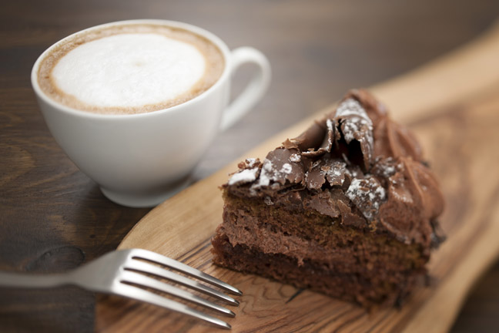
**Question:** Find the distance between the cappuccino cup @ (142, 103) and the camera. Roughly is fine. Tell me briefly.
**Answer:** The depth is 31 cm.

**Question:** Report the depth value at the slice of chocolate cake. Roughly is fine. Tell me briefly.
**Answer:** Estimated at 32 cm.

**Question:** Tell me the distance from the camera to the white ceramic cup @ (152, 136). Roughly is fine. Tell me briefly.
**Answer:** Looks like 31 cm.

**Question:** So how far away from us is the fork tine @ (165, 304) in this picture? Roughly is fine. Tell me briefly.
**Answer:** Maybe 29 cm.

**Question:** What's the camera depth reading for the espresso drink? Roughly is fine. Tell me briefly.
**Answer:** Somewhere near 31 cm.

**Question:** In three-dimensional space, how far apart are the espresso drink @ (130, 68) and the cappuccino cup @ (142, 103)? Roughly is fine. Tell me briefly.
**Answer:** roughly 2 cm

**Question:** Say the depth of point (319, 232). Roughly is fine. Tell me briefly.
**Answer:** Looks like 33 cm.

